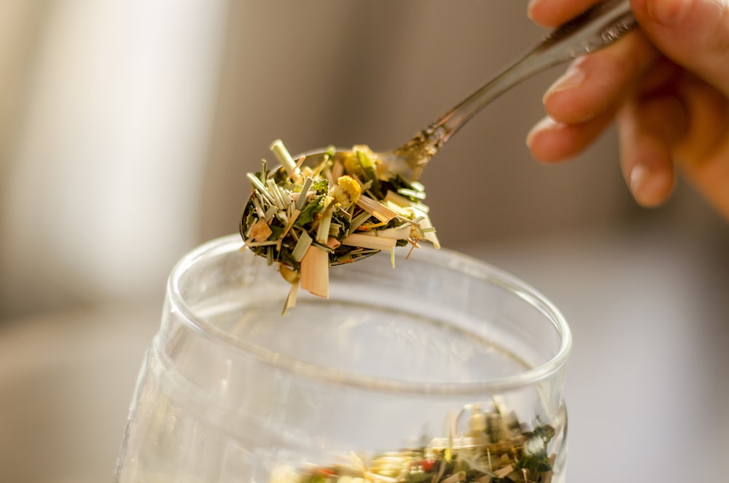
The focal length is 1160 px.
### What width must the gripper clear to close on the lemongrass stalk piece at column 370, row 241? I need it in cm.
0.3 centimeters

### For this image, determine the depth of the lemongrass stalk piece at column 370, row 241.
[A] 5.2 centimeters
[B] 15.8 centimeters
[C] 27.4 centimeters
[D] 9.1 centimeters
C

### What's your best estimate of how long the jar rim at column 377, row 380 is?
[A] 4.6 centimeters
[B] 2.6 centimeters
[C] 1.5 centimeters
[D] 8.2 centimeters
D

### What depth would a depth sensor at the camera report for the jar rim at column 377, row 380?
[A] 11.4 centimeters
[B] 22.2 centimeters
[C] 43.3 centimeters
B

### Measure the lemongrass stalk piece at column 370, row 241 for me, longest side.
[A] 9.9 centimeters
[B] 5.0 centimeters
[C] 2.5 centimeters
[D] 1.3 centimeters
D

